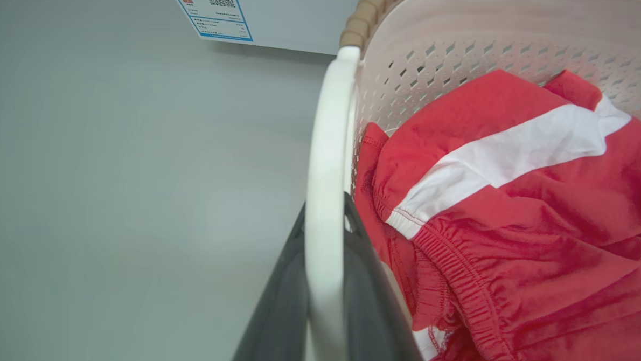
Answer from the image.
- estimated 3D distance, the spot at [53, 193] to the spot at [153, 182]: 125 mm
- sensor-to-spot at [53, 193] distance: 319 mm
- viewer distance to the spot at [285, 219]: 336 mm
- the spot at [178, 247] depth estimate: 319 mm
